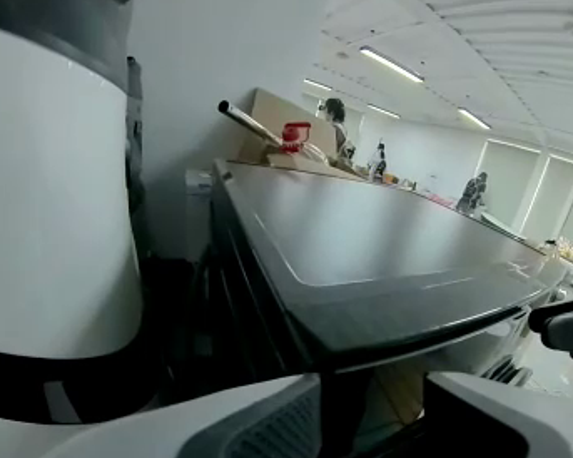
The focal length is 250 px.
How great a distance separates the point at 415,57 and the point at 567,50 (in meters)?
2.257

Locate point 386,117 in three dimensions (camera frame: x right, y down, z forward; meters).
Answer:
(2.386, -2.905, 5.841)

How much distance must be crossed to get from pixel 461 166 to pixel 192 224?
18.855ft

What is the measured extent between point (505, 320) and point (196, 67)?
155.0 centimetres

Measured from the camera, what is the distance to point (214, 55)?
123.3cm

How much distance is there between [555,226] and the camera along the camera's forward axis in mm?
3338

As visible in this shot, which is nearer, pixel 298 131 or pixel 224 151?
pixel 298 131

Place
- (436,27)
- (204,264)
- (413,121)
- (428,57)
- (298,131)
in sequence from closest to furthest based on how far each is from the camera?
(204,264) → (298,131) → (436,27) → (428,57) → (413,121)

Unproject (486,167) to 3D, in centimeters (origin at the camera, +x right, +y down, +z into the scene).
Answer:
(451.2, -157.1, 457.6)

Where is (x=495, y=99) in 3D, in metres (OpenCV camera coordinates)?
(3.344, -2.379, 3.100)

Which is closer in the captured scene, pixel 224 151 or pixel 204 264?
pixel 204 264

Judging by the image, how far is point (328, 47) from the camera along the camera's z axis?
380.7 cm

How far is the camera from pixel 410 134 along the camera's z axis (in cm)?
547.7

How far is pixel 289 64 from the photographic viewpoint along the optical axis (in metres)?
1.397

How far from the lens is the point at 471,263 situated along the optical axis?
0.224m

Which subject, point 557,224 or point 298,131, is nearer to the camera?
point 298,131

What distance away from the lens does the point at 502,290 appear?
163mm

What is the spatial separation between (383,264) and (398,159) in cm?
638.2

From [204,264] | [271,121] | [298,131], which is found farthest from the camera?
[271,121]

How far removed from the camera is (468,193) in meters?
4.532

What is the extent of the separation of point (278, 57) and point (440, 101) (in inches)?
183.90

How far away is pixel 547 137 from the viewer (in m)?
3.121

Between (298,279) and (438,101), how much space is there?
5.905 metres
